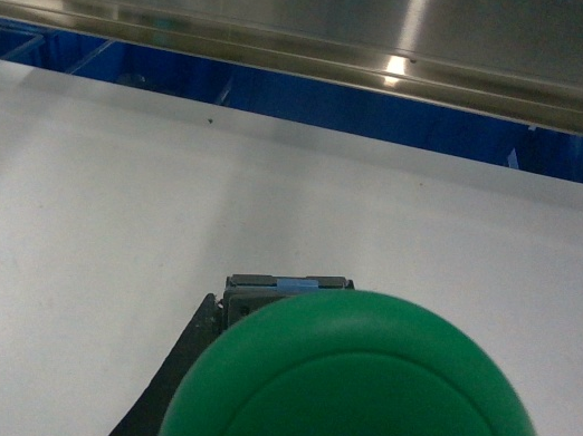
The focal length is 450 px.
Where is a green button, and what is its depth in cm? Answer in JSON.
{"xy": [350, 390], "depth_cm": 6.0}
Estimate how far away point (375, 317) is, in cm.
6.6
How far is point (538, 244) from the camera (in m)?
0.362
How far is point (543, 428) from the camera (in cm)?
27.4
